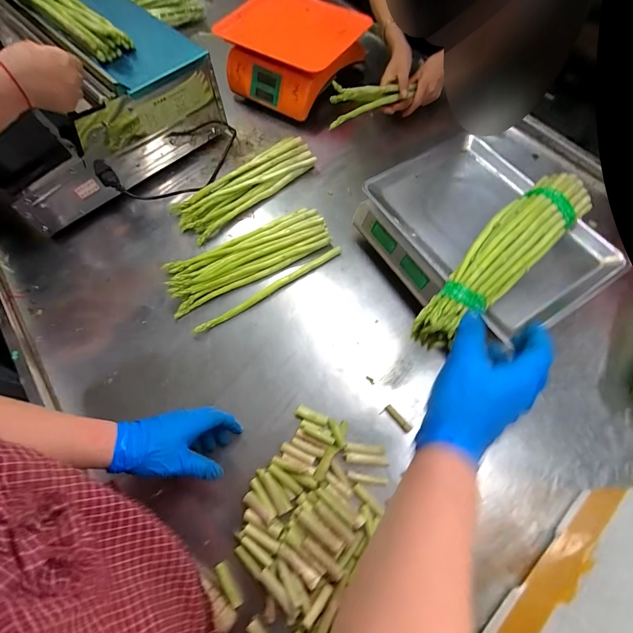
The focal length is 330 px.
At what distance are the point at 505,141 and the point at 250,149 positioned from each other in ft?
1.825

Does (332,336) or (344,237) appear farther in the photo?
(344,237)

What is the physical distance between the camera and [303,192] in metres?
0.684

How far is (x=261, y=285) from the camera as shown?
599mm

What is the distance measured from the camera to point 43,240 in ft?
2.264

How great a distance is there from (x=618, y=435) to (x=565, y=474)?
106mm

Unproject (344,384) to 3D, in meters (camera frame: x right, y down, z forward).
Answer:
(0.044, 0.109, 0.524)

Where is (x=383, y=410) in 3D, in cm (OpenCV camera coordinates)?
(10.3, 14.5, 50.3)

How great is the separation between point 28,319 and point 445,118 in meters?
0.936

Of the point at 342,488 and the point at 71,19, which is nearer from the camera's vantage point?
the point at 342,488

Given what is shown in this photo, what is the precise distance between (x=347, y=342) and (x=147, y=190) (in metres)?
0.525

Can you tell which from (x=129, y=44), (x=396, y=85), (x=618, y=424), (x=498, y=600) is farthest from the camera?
(x=396, y=85)

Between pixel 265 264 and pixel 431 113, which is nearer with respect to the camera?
pixel 265 264

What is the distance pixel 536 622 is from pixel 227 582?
13.62 inches

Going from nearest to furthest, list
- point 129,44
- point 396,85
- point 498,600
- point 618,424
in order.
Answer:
point 498,600 < point 618,424 < point 129,44 < point 396,85

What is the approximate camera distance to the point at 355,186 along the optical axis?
66.5 cm

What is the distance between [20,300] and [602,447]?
38.90 inches

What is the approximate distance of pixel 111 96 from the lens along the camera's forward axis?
55.9 centimetres

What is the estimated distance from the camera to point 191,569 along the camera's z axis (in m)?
0.295

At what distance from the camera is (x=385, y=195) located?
20.95 inches

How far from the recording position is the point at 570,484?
46.0 cm

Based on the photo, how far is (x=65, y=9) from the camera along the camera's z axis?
2.024ft

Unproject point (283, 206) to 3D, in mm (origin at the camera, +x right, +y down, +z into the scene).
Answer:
(-68, -226, 669)
